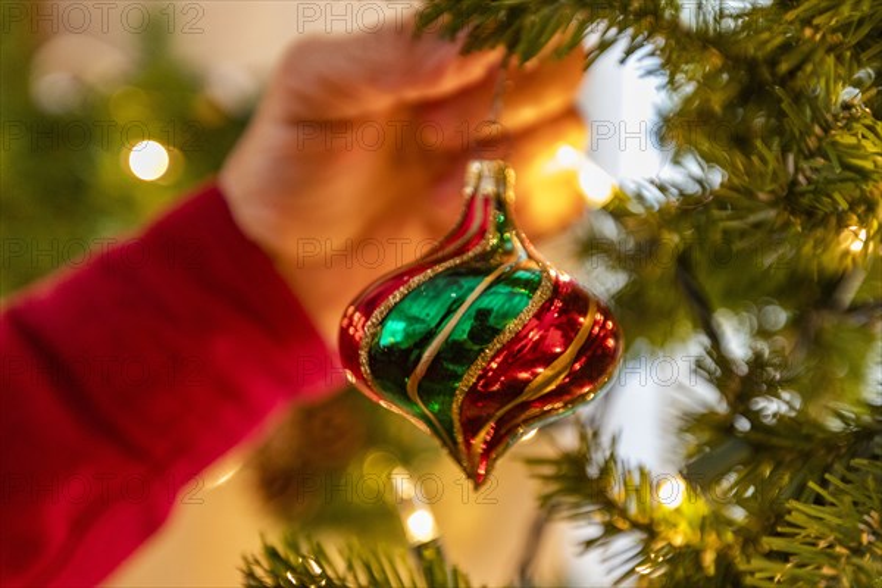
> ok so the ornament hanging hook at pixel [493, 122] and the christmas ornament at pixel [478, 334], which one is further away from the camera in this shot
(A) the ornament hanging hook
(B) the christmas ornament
A
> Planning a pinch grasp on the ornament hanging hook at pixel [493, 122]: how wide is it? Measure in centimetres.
0.5 centimetres.
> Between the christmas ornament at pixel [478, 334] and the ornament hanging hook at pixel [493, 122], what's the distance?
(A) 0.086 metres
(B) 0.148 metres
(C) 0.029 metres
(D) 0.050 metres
A
